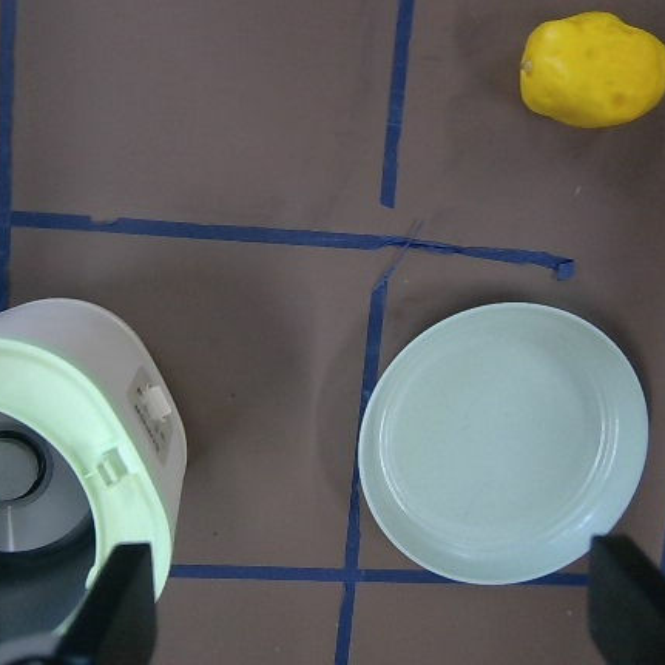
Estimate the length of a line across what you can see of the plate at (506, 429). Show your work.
Real size ≈ 20.0 cm
Edges: (398, 548), (607, 338)
Size in pixels = √((607 − 398)² + (548 − 338)²) = 296 px
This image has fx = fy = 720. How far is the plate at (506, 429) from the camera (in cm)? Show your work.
Depth = focal length × real size / size in pixels = 720 × 20.0 / 296 = 48.6 cm
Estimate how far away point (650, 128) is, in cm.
48.0
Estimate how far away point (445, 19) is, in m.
0.457
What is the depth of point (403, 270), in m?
0.482
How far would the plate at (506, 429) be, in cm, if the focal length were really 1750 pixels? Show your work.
Depth = focal length × real size / size in pixels = 1750 × 20.0 / 296 = 118.2 cm
